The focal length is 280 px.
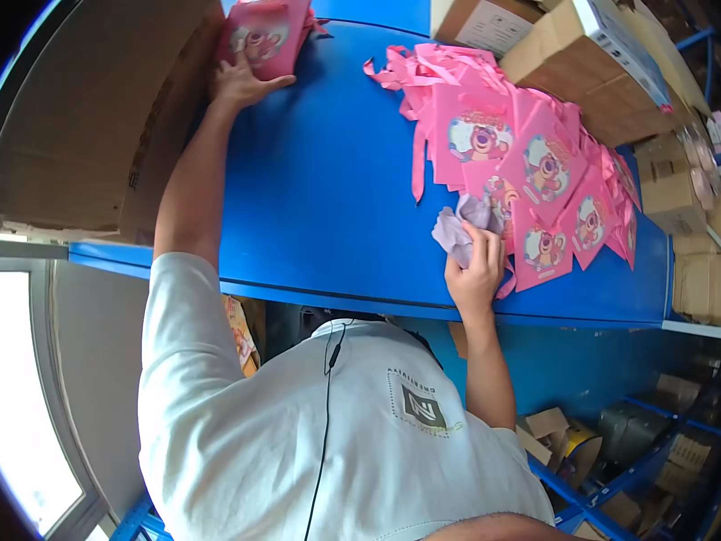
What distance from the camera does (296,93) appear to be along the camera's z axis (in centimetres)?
41.4

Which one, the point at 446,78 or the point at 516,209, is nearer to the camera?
the point at 446,78

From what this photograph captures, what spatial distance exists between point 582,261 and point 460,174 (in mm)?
355

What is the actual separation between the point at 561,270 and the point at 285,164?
56.1 cm

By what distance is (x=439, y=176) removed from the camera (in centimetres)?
40.5

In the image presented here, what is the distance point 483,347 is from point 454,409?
14.1 cm

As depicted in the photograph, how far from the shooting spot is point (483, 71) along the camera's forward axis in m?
0.352

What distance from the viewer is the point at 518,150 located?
360mm

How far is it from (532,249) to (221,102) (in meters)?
0.569

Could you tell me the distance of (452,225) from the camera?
41.2 cm

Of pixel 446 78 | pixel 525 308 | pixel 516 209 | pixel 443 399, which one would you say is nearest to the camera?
pixel 443 399

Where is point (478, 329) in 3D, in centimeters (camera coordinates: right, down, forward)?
(18.1, 9.1, 39.4)

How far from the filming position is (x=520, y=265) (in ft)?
1.446

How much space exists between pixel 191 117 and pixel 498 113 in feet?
1.826

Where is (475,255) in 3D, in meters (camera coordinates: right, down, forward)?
(0.161, -0.022, 0.365)

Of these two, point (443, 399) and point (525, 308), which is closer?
point (443, 399)

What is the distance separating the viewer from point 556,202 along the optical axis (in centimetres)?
40.6

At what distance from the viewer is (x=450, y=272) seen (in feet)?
1.348

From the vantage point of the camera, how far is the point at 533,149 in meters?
0.359

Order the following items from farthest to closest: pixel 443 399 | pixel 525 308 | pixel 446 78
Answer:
pixel 525 308, pixel 446 78, pixel 443 399

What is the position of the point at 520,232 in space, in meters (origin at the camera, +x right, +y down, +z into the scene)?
(0.278, -0.068, 0.423)

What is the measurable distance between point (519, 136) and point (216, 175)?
17.48 inches

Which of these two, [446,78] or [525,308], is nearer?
[446,78]
